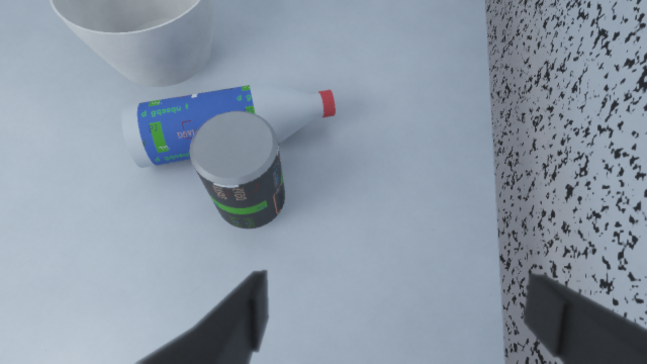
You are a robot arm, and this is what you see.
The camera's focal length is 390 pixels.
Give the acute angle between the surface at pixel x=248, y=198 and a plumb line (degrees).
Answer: 0
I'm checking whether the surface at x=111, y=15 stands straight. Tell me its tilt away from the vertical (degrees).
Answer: 15
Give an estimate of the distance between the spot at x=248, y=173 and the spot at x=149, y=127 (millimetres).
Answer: 141
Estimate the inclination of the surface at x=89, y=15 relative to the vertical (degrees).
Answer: 13
